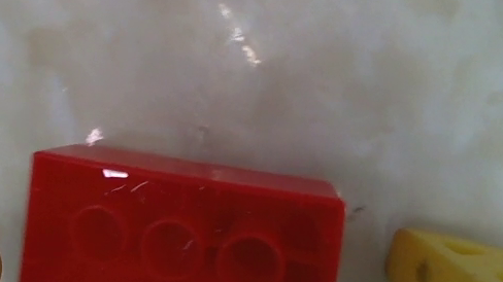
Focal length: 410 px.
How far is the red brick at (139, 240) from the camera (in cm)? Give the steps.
Real size ≈ 6.5 cm
Edges: (26, 222), (338, 272)
Size in pixels = √((338 − 26)² + (272 − 222)²) = 316 px
Distance from the camera = focal length × real size ÷ size in pixels = 410 × 6.5 ÷ 316 = 8.4 cm
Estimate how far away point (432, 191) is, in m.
0.092
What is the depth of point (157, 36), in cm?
10.6
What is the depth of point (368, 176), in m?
0.095
